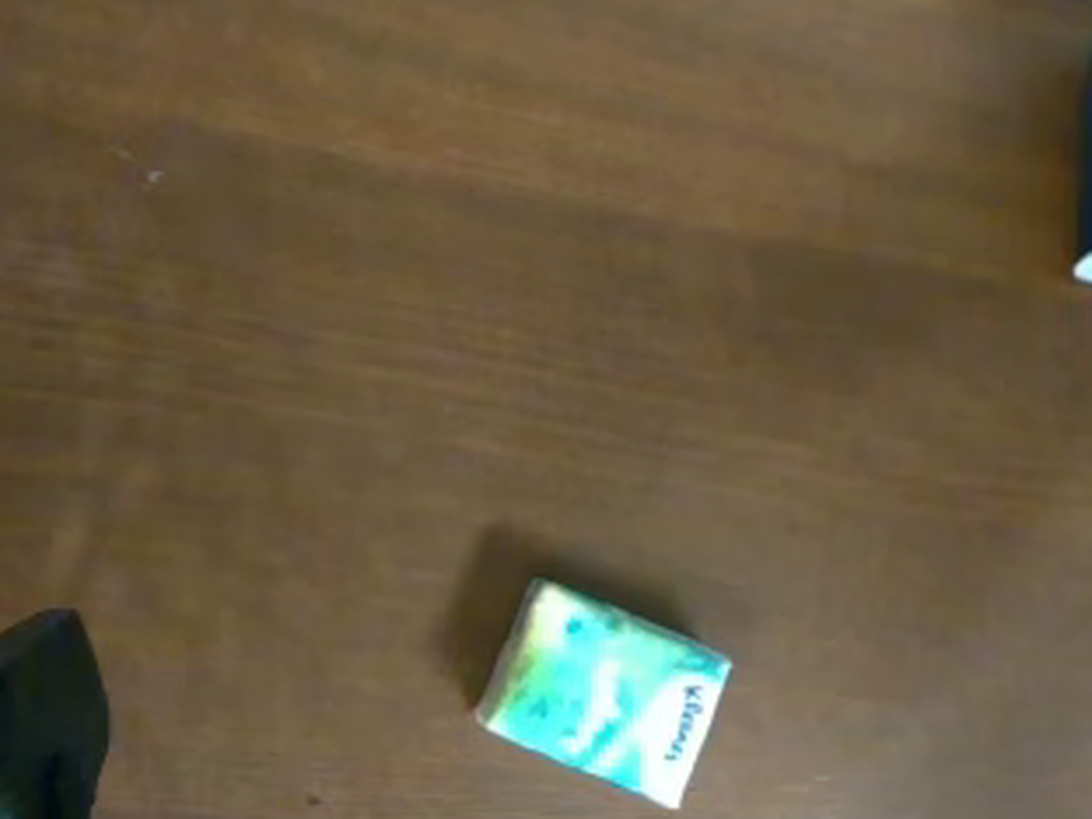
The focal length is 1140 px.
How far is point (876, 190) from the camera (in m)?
0.489
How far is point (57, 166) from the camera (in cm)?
40.4
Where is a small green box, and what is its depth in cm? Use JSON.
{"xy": [603, 698], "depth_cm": 38.8}
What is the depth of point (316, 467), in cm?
40.8
